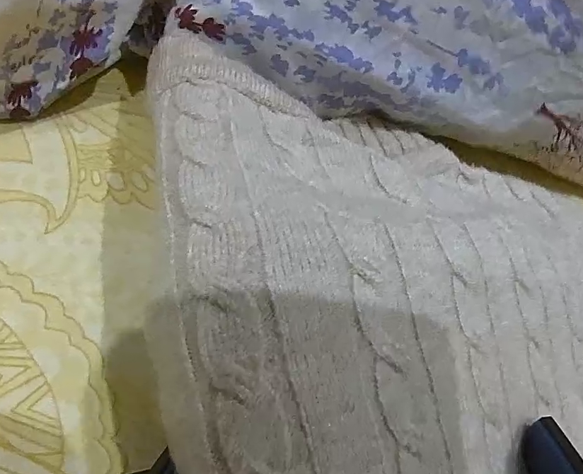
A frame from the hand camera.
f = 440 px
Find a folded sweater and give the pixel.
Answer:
column 373, row 344
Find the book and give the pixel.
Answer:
book not visible
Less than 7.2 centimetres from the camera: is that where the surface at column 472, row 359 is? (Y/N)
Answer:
N
